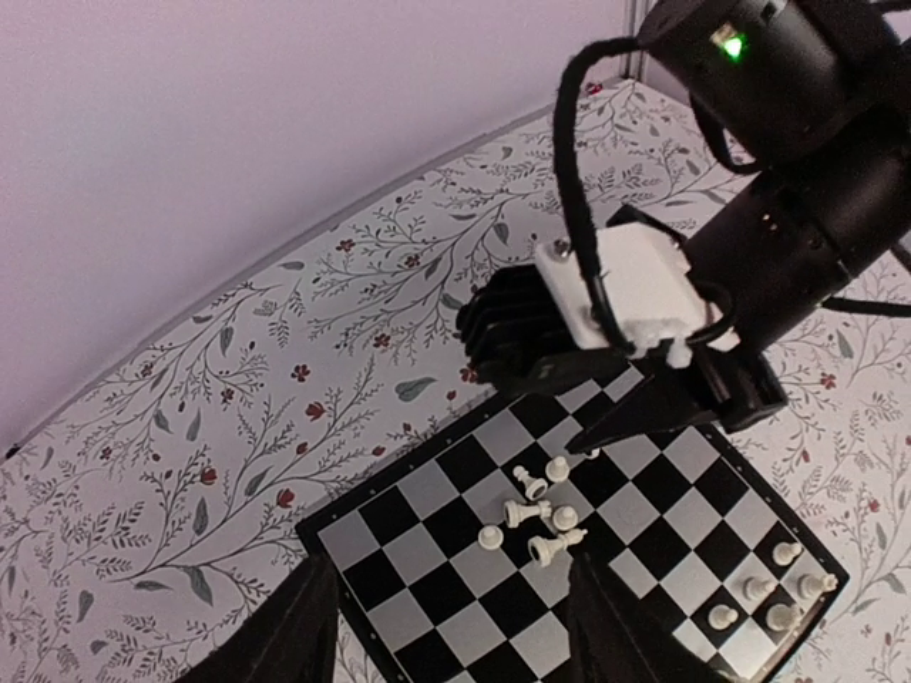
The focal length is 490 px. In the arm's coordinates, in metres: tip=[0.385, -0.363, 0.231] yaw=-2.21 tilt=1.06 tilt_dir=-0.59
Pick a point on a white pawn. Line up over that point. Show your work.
White pawn: pixel (517, 512)
Spot straight below the gripper: (486, 613)
Error right in the image ≈ 0.020 m
Error up in the image ≈ 0.061 m
Image right, in the arm's axes = (cos(yaw), sin(yaw)) = (cos(-2.21), sin(-2.21)) = (-0.597, -0.803)
Image up, in the arm's axes = (-sin(yaw), cos(yaw)) = (0.803, -0.597)
Move = error right × image right + error up × image up = 0.020 × (-0.597, -0.803) + 0.061 × (0.803, -0.597) = (0.037, -0.052) m
Goal = tip + move = (0.385, -0.363) + (0.037, -0.052) = (0.422, -0.415) m
Length of the move = √(0.037² + (-0.052)²) = 0.064 m
Lined up to begin with (within 0.02 m)? 0.064 ≥ 0.02, so no
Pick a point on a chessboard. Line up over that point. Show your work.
Chessboard: pixel (675, 508)
Spot straight below the gripper: (486, 613)
Error right in the image ≈ 0.126 m
Error up in the image ≈ 0.058 m
Image right, in the arm's axes = (cos(yaw), sin(yaw)) = (cos(-2.21), sin(-2.21)) = (-0.597, -0.803)
Image up, in the arm's axes = (-sin(yaw), cos(yaw)) = (0.803, -0.597)
Move = error right × image right + error up × image up = 0.126 × (-0.597, -0.803) + 0.058 × (0.803, -0.597) = (-0.029, -0.136) m
Goal = tip + move = (0.385, -0.363) + (-0.029, -0.136) = (0.356, -0.499) m
Length of the move = √((-0.029)² + (-0.136)²) = 0.139 m
Lined up to begin with (within 0.02 m)? 0.139 ≥ 0.02, so no
